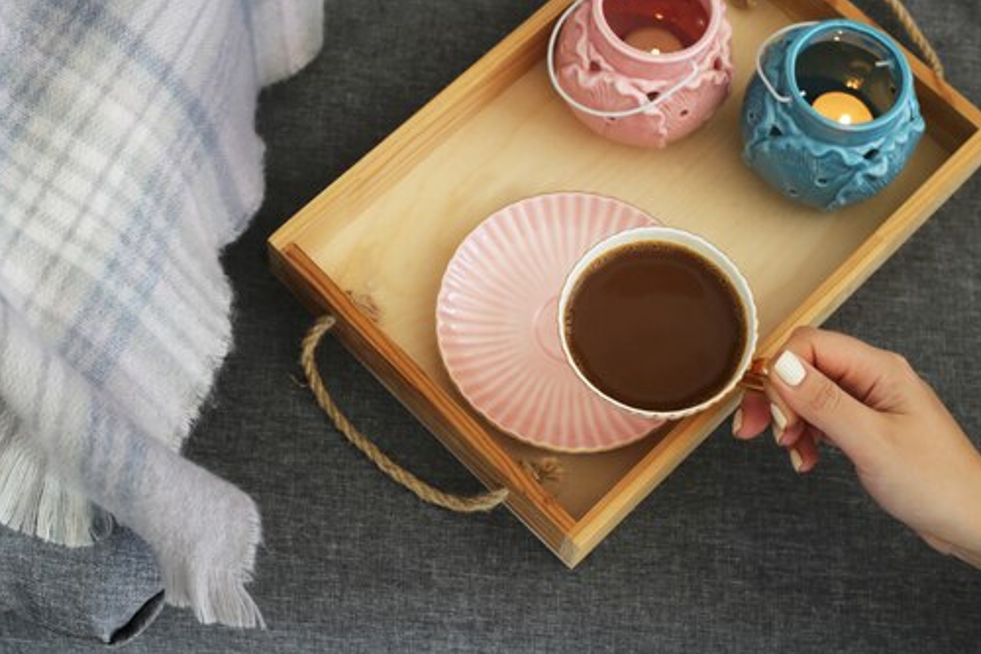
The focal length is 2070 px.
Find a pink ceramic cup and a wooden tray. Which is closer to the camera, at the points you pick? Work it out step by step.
Pink ceramic cup: at (705, 256), depth ≈ 108.2 cm
Wooden tray: at (558, 152), depth ≈ 119.3 cm
Comparison: 108.2 < 119.3
Closer: pink ceramic cup
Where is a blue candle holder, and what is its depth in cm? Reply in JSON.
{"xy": [838, 118], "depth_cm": 112.9}
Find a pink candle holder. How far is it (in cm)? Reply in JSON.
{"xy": [644, 54], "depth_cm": 111.0}
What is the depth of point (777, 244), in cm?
117.2
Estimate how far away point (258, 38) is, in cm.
115.5
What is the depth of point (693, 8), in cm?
115.5
